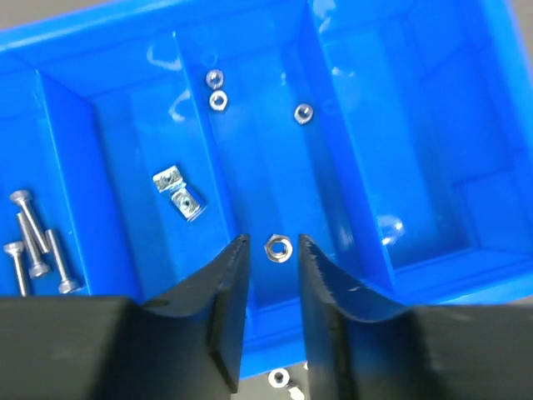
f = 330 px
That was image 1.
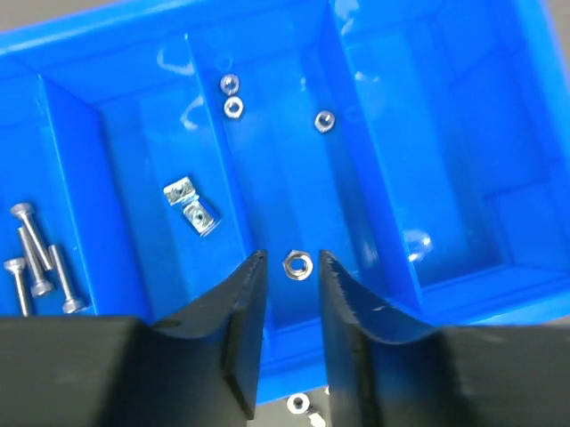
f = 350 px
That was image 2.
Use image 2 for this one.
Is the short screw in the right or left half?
left
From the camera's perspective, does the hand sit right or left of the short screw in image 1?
right
